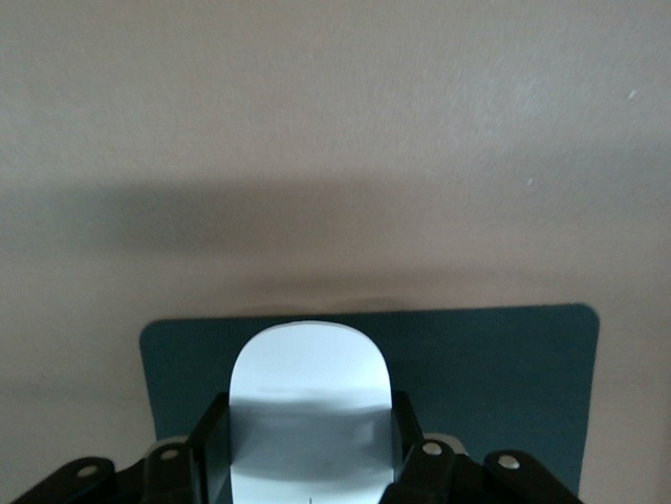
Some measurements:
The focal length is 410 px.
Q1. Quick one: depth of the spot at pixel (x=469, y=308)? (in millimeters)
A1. 182 mm or so.

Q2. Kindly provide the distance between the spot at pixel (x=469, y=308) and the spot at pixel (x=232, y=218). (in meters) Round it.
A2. Straight line: 0.11 m.

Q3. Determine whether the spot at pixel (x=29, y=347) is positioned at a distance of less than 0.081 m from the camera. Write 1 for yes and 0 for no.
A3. 0

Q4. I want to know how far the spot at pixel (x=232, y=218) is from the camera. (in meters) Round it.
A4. Looks like 0.17 m.

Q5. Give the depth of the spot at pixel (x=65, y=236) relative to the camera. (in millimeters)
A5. I'd say 173 mm.

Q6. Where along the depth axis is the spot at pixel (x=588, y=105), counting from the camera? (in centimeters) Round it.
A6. Somewhere near 16 cm.

